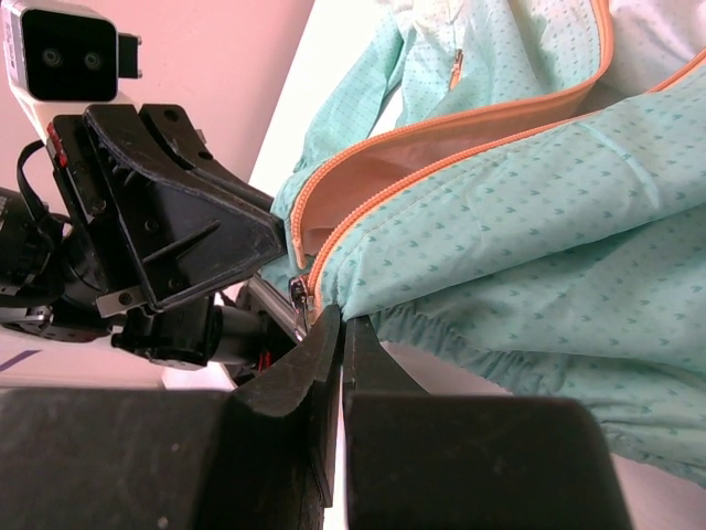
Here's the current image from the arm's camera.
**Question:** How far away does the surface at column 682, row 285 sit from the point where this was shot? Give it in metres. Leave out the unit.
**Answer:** 0.143

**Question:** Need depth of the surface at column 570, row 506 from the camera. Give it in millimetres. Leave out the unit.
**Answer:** 29

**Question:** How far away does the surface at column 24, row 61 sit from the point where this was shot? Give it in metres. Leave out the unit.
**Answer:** 0.200

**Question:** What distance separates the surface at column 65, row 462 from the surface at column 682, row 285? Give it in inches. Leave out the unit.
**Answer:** 6.7

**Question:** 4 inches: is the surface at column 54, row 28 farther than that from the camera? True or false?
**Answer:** true

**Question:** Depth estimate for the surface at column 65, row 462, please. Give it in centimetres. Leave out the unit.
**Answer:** 3.1

